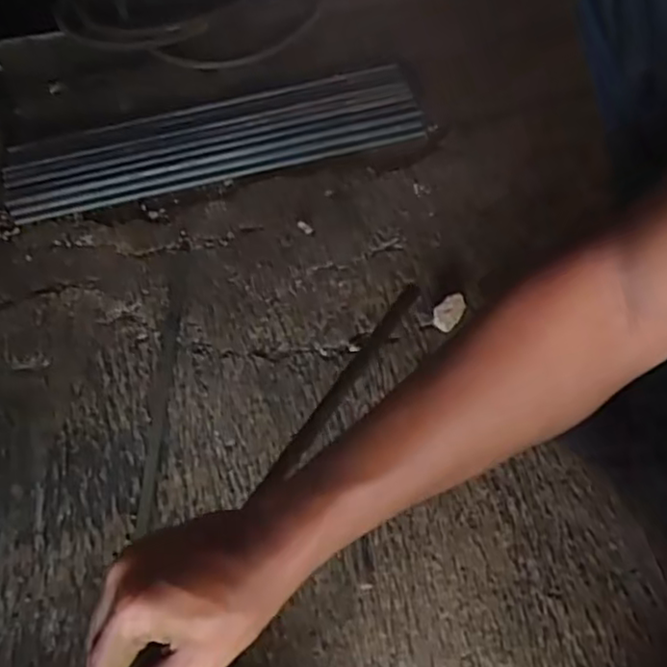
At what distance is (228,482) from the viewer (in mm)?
632

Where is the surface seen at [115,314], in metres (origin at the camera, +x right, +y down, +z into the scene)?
(-0.232, -0.021, 0.737)

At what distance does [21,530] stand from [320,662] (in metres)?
0.29

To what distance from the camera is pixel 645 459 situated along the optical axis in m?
0.53

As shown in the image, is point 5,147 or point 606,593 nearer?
point 606,593

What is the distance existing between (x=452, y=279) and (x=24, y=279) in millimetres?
471

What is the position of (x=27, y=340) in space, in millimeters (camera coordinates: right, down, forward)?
(-322, 7, 727)

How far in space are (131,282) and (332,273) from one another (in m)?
0.22

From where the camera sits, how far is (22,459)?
65.4 centimetres

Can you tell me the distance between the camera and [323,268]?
2.469 feet

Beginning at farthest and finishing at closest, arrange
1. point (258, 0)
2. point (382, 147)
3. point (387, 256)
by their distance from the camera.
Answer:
1. point (258, 0)
2. point (382, 147)
3. point (387, 256)

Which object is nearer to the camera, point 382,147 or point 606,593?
point 606,593

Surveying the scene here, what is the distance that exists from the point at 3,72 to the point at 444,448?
3.099ft

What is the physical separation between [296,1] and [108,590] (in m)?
0.96

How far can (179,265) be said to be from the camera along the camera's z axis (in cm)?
76.7

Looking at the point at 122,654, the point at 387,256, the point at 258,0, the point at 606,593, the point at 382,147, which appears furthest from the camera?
the point at 258,0

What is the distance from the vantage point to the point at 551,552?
589 millimetres

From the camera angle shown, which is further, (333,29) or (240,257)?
(333,29)

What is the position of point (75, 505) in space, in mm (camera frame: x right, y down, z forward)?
(-235, 157, 630)

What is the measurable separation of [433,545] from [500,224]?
372 mm

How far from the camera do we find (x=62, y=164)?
0.85 m

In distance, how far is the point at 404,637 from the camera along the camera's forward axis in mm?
559

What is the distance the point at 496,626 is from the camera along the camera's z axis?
1.846ft
